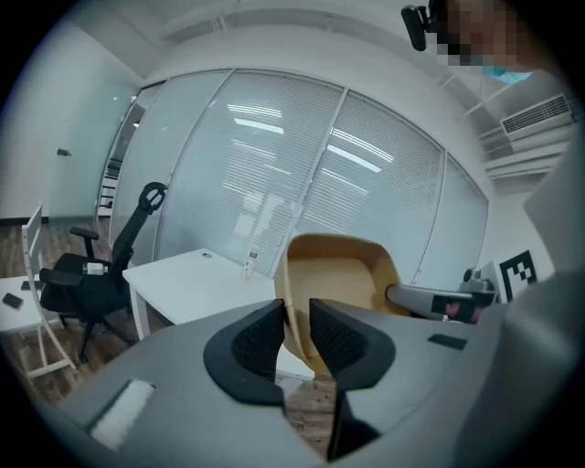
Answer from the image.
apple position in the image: No apple in view.
camera range to the surface at (394, 292) (centimeters): 15.0
distance the surface at (205, 250) to the surface at (364, 184) (centimeters): 120.4
table (x, y): (196, 279)
